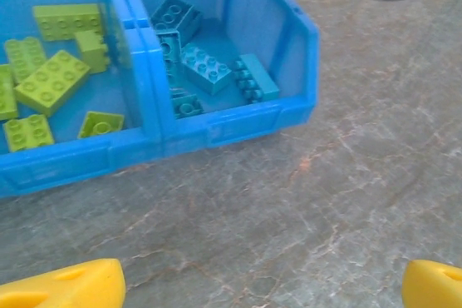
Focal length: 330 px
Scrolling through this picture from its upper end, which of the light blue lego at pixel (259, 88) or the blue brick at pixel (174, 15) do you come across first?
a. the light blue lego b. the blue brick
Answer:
b. the blue brick
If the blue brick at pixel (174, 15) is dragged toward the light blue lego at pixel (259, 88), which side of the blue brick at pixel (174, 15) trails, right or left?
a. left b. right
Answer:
a. left
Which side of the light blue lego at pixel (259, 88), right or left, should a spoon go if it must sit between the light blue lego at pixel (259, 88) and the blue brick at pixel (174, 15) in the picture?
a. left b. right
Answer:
a. left
